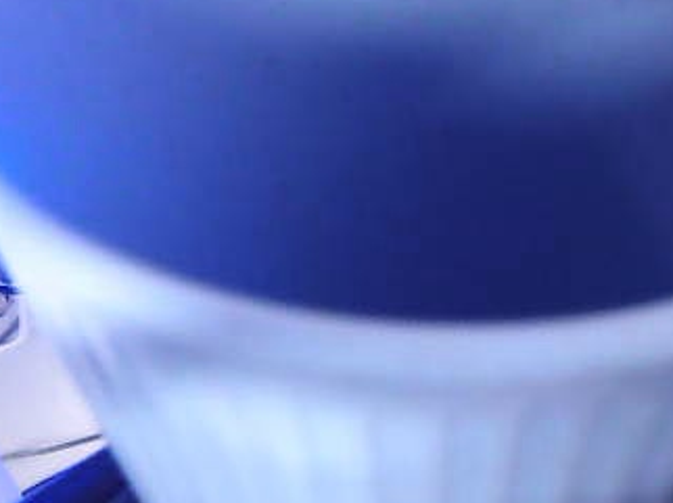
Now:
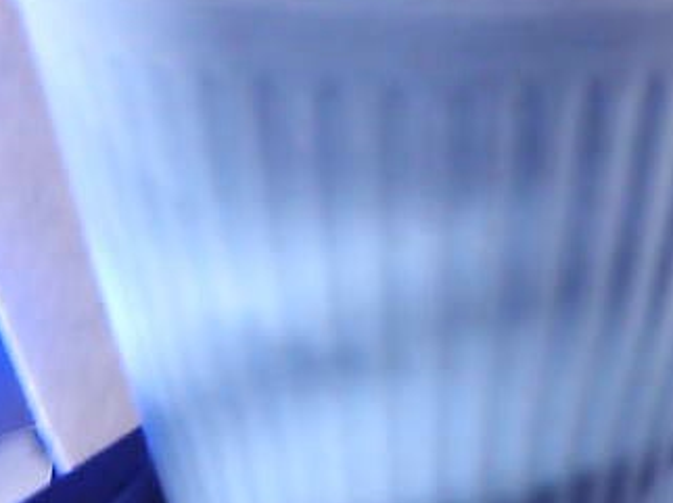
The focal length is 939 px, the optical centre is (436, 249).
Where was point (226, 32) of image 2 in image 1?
moved
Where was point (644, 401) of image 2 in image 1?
moved
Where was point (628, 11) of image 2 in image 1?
moved
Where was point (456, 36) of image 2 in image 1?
moved
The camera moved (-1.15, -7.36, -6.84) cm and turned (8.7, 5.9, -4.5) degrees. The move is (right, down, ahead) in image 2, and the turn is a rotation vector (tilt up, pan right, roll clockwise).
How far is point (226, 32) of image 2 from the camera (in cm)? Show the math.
Same point in image 1: it moved, so can't triangulate
Depth: about 5.8 cm
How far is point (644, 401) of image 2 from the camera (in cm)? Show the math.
Same point in image 1: it moved, so can't triangulate
Depth: about 7.8 cm
